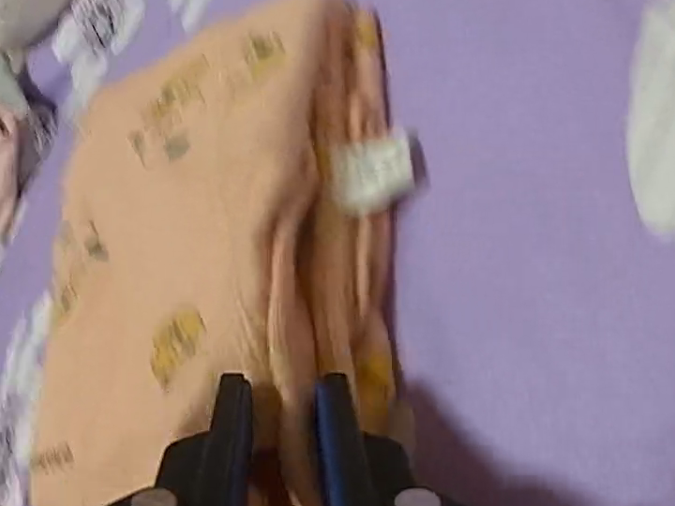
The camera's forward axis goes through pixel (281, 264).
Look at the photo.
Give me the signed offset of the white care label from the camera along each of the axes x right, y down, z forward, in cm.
2.3, -2.1, 15.7
